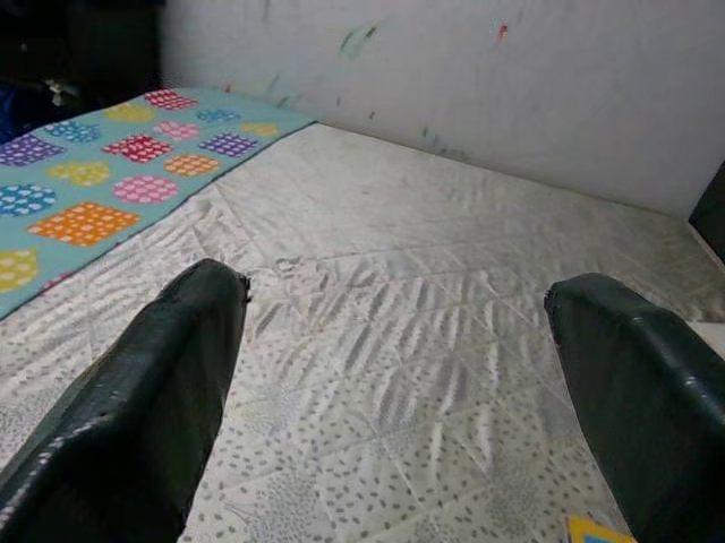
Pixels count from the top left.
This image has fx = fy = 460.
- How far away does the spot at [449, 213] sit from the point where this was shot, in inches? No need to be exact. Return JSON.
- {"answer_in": 45}
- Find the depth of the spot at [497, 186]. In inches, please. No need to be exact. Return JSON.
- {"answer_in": 54}
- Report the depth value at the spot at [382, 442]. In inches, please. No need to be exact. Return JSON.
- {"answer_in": 22}
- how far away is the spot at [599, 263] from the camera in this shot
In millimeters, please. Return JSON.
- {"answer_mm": 1064}
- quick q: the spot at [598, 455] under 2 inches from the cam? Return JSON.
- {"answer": false}
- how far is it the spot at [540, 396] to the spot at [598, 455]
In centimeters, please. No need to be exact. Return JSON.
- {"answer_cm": 65}
